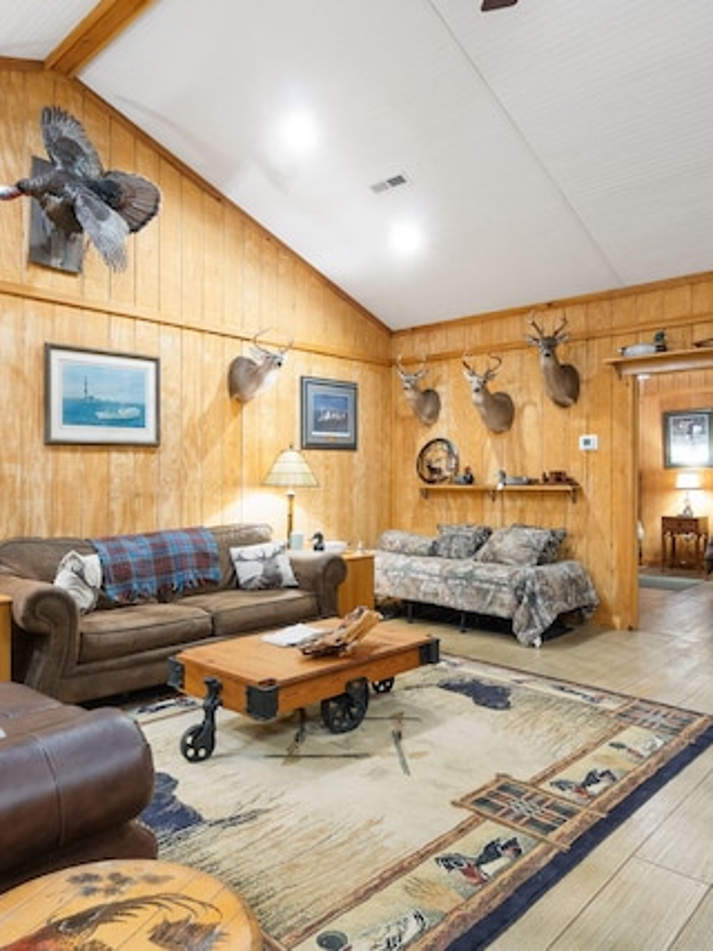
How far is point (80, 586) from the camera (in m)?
3.848
